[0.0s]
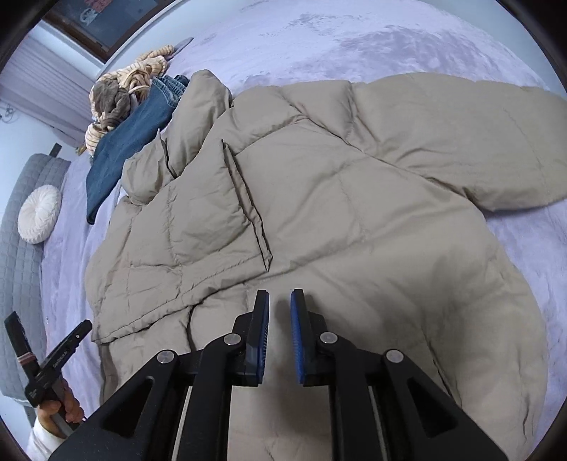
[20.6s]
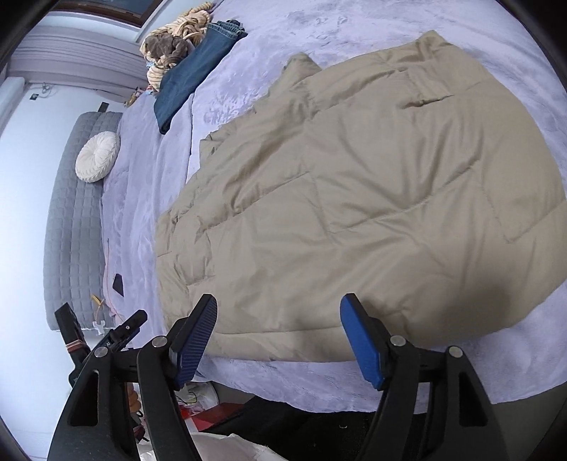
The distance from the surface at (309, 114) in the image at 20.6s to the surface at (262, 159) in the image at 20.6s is 6.4 cm.
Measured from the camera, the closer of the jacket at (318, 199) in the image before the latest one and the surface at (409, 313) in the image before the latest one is the surface at (409, 313) in the image before the latest one.
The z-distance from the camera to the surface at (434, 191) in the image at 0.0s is 11.6 cm.
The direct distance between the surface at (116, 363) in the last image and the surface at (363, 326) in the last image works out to 10.8 cm.
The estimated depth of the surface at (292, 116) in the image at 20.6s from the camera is 18.3 cm.
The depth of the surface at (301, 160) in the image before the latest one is 16.7 cm.
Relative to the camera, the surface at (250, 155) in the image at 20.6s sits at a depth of 20.6 cm.
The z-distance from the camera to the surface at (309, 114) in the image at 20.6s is 17.9 cm.
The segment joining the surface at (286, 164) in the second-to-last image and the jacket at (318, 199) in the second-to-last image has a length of 4.4 cm.
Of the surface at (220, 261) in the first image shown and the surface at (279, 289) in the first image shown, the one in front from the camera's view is the surface at (279, 289) in the first image shown.
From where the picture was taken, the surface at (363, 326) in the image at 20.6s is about 8.5 cm away.
